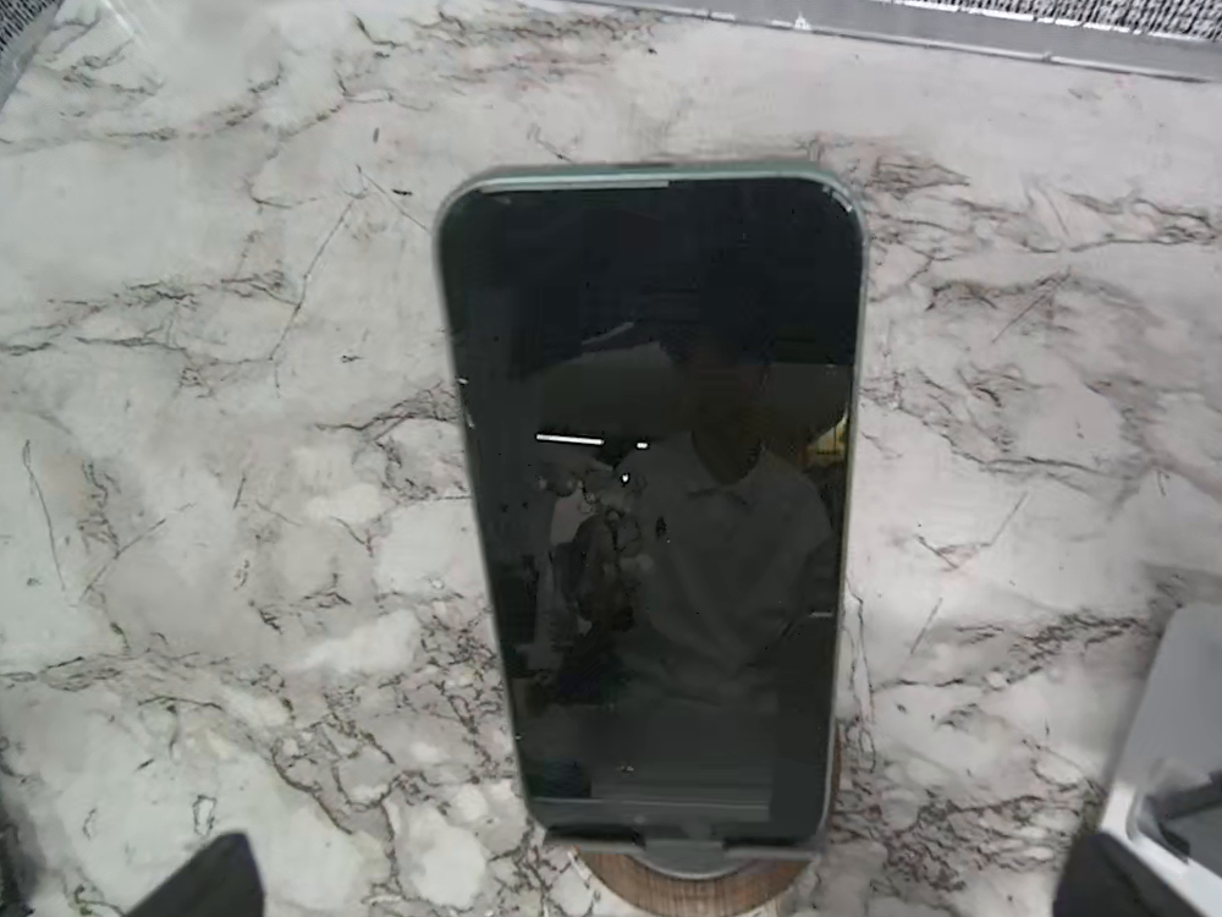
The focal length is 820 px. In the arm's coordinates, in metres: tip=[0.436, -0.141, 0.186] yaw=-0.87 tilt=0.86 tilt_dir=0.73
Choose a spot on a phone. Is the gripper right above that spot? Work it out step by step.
Phone: at (654, 488)
Going straight down, the gripper lands at: (661, 834)
Gap right in the image ≈ -0.001 m
Gap up in the image ≈ 0.057 m
Image right, in the arm's axes = (cos(yaw), sin(yaw)) = (cos(-0.87), sin(-0.87)) = (0.645, -0.764)
Image up, in the arm's axes = (-sin(yaw), cos(yaw)) = (0.764, 0.645)
Move = gap right × image right + gap up × image up = -0.001 × (0.645, -0.764) + 0.057 × (0.764, 0.645) = (0.043, 0.038) m
Goal = tip + move = (0.436, -0.141) + (0.043, 0.038) = (0.479, -0.103) m
Length of the move = √(0.043² + 0.038²) = 0.057 m
Lined up (within 0.02 m)? 0.057 ≥ 0.02, so no
